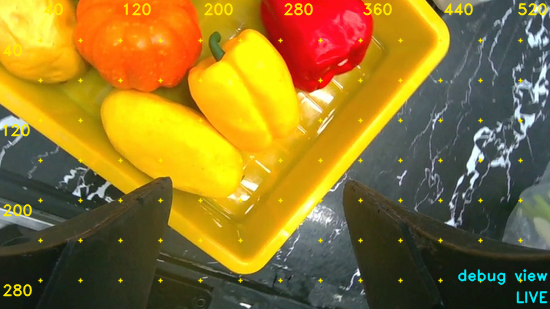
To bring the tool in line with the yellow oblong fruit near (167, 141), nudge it left.
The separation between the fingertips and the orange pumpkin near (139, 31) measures 12.4 cm.
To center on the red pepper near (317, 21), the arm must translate right.
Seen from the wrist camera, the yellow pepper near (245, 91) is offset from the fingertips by 0.7 cm to the left.
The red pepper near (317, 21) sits 20.7 cm from the camera.
